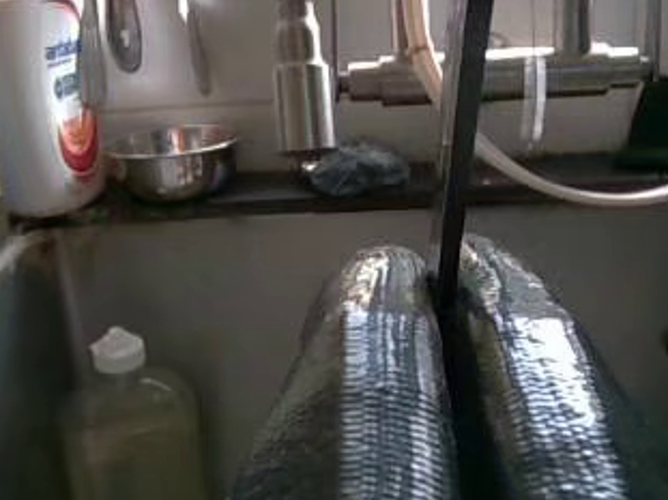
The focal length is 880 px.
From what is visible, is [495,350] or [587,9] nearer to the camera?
[495,350]

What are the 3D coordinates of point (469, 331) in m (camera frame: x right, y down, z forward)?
(0.012, 0.007, 0.076)

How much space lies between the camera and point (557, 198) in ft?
1.622

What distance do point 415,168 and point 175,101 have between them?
0.533ft

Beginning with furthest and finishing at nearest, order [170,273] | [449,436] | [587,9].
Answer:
[170,273] → [587,9] → [449,436]

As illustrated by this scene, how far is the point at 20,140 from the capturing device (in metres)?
0.497

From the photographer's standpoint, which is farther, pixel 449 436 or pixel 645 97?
pixel 645 97

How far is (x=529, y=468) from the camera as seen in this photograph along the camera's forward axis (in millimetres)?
60

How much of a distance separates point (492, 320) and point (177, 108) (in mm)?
503

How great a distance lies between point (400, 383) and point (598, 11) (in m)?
0.478

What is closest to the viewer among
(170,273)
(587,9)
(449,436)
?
(449,436)

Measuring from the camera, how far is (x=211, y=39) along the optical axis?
21.44 inches

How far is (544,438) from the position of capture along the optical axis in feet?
0.202

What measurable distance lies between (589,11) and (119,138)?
30.3 cm

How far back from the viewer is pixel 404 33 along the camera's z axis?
1.586 feet

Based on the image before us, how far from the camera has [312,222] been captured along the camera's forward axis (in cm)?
51.9

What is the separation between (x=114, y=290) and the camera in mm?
545

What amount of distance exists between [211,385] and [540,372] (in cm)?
51.0

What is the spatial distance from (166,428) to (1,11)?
257 millimetres

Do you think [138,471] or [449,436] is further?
[138,471]

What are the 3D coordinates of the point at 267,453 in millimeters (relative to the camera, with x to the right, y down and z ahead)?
(-5, 15, 64)

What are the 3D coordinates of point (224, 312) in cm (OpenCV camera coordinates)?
(-6.8, 3.9, 54.5)

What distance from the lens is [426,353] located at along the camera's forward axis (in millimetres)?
71
